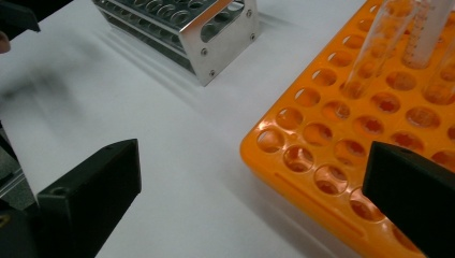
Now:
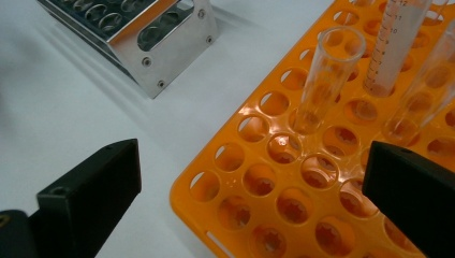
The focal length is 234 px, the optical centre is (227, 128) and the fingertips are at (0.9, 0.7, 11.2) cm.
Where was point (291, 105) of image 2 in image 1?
[339, 78]
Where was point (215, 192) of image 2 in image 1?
[278, 146]
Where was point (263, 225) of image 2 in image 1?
[325, 167]
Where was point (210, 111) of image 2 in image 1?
[257, 95]
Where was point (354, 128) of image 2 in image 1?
[397, 93]
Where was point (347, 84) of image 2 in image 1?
[387, 60]
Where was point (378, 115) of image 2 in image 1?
[417, 83]
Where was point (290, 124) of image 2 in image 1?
[339, 92]
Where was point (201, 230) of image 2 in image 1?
[271, 172]
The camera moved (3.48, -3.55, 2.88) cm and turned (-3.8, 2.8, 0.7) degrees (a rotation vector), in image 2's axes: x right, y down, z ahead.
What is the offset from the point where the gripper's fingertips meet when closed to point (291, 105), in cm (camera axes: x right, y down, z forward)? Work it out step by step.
Same point in image 1: (339, 78)
Lens distortion: small
Corrected for the turn = (339, 78) rotated by (3.8, -2.8, -0.7) degrees = (326, 62)
Disparity in y = 62 - 105 = -43 px
Pixels from centre = 62 - 128 = -66 px
Depth = (focal length * move down - pixels from centre * move ahead) / disparity = (234 * (-3.55) - (-66) * 2.88) / (-43) = (-830.7 - (-190.08)) / (-43) = -640.62 / (-43) = 14.9 cm
Right of the camera = (x - centre x) * depth / focal length = (291 - 227) * 14.9 / 234 = 4.1 cm
Down from the camera = (y - centre y) * depth / focal length = (105 - 128) * 14.9 / 234 = -1.5 cm
Offset = (right, down, depth) - fingertips = (4.1, -1.5, 14.9) - (0.9, 0.7, 11.2) = (3.2, -2.2, 3.7) cm
Between the fingers? no
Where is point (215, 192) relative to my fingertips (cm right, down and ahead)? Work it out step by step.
Same point in image 1: (278, 146)
Lens distortion: small
Corrected for the turn = (278, 146) rotated by (3.8, -2.8, -0.7) degrees = (266, 130)
Disparity in y = 130 - 192 = -62 px
Pixels from centre = 130 - 128 = 2 px
Depth = (focal length * move down - pixels from centre * move ahead) / disparity = (234 * (-3.55) - 2 * 2.88) / (-62) = (-830.7 - 5.76) / (-62) = -836.46 / (-62) = 13.5 cm
Right of the camera = (x - centre x) * depth / focal length = (215 - 227) * 13.5 / 234 = -0.7 cm
Down from the camera = (y - centre y) * depth / focal length = (192 - 128) * 13.5 / 234 = 3.7 cm
Offset = (right, down, depth) - fingertips = (-0.7, 3.7, 13.5) - (0.9, 0.7, 11.2) = (-1.6, 3.0, 2.3) cm
Between the fingers? no
